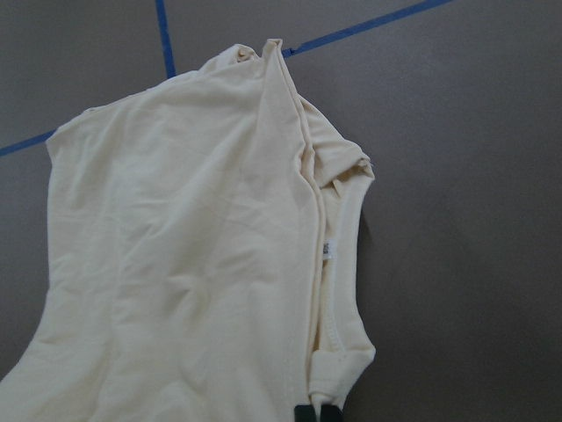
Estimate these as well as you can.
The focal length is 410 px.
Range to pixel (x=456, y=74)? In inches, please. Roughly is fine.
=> 14 inches.
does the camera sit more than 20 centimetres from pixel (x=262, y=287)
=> Yep.
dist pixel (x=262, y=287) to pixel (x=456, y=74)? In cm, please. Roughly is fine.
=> 24 centimetres.
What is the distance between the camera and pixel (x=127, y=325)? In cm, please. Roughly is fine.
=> 32 centimetres.
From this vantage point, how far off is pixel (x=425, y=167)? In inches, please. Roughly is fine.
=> 13 inches.
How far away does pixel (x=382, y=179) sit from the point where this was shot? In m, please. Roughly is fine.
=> 0.33 metres.
